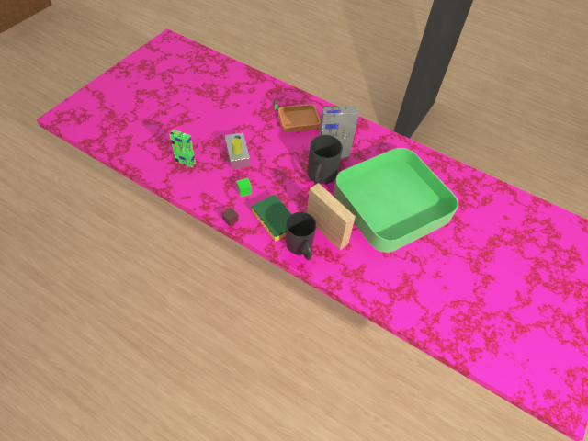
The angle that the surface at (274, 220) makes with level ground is 0 deg.
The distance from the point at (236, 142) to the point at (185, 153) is 13.8 cm.
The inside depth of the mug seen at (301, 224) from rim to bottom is 8.2 cm.
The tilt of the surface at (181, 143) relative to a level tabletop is 89 deg.
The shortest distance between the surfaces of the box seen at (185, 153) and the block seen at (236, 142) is 9.1 cm.
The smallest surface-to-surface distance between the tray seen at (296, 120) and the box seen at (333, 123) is 8.9 cm.
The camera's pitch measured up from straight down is 35 deg.
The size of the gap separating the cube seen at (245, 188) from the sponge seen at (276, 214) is 4.8 cm.
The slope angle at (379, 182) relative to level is 0 deg.
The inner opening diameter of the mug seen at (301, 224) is 6.8 cm.
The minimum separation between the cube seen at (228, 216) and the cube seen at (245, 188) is 5.8 cm.
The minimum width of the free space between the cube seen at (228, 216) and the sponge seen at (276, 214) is 4.1 cm.
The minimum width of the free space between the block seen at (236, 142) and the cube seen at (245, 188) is 6.4 cm.
